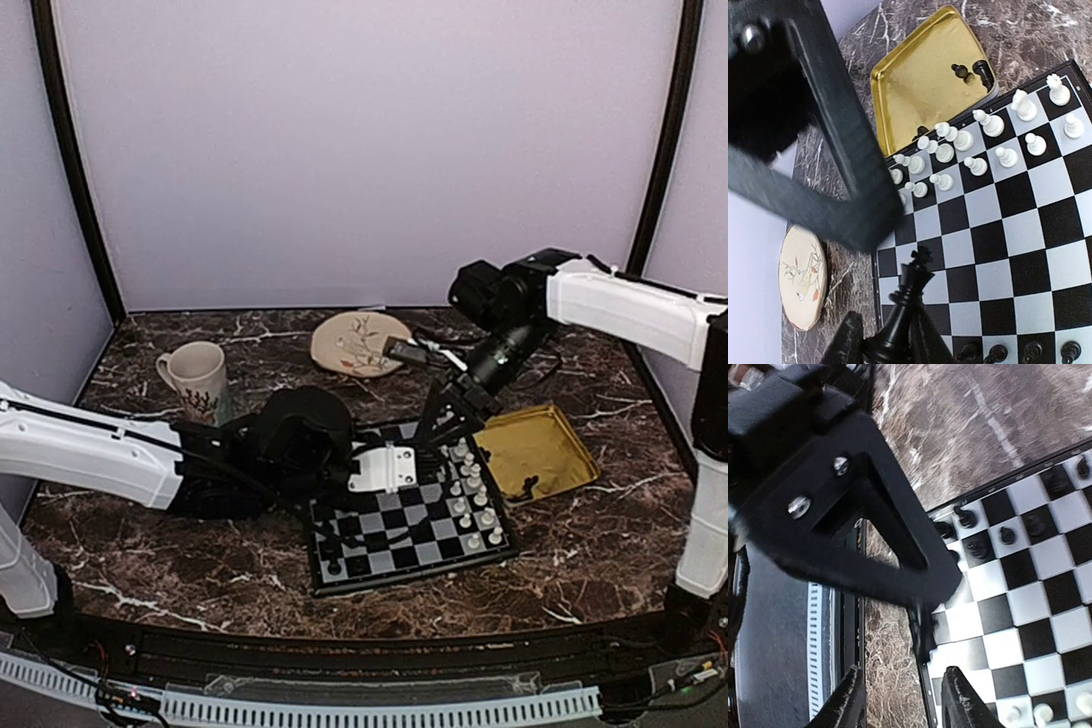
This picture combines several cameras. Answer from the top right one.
<question>Could you figure out which of pixel x=744, y=331 and the yellow tray located at x=925, y=83 is farther away?</question>
<answer>Pixel x=744, y=331.</answer>
<question>Of the two, pixel x=848, y=66 and the board located at x=1039, y=228, which one is farther back?</question>
<answer>Pixel x=848, y=66.</answer>
<question>Work out which of pixel x=976, y=231 and pixel x=858, y=267 is closer to the camera.</question>
<answer>Pixel x=976, y=231.</answer>
<question>Need the farther of pixel x=929, y=346 and pixel x=776, y=263 from the camera.</question>
<answer>Pixel x=776, y=263.</answer>
<question>Pixel x=1004, y=63 — depth?</question>
<answer>246 mm.</answer>
<question>Give the 3D distance separating pixel x=744, y=331 and the board located at x=1039, y=228.</question>
<answer>629 mm.</answer>
